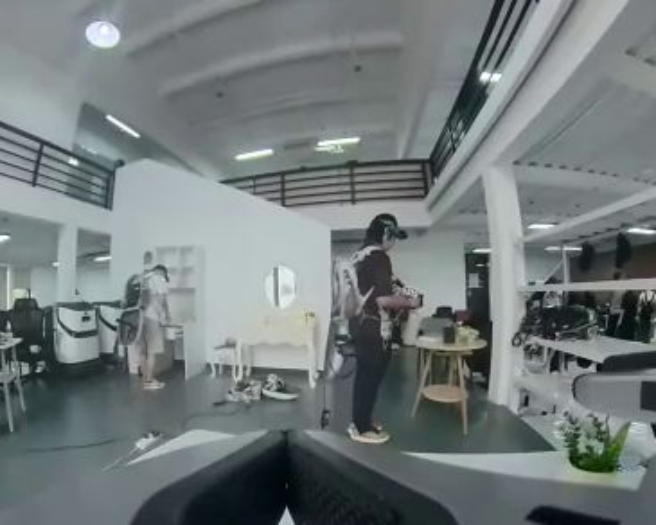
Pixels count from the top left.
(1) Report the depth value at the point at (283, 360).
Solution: around 366.2 centimeters
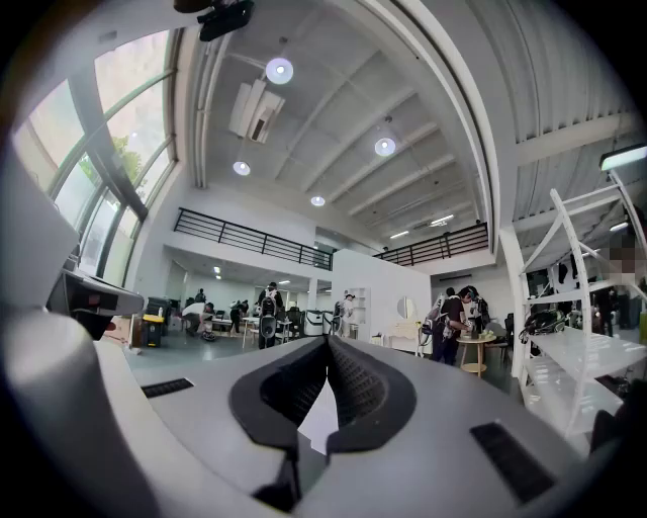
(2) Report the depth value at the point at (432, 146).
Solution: around 398.6 centimeters
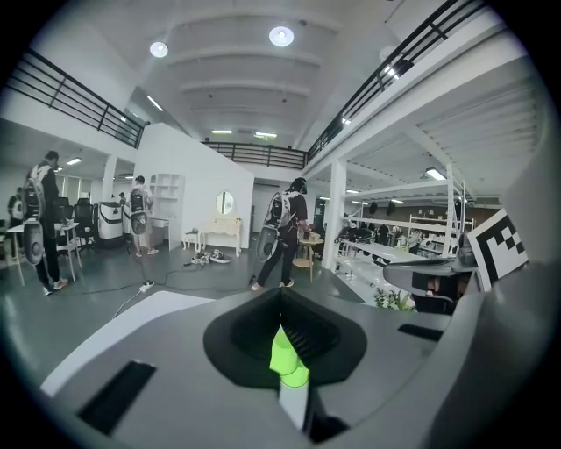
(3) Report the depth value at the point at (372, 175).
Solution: around 337.3 centimeters
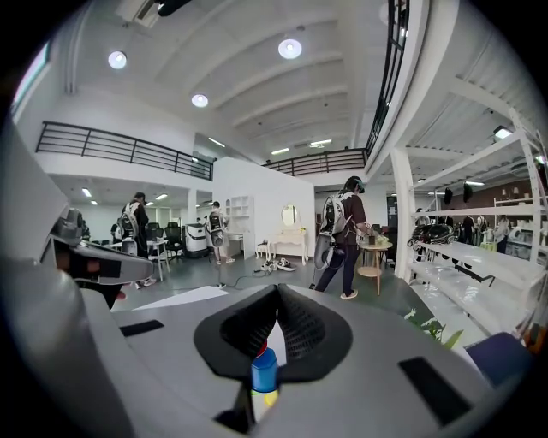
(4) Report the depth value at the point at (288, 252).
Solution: around 375.0 centimeters
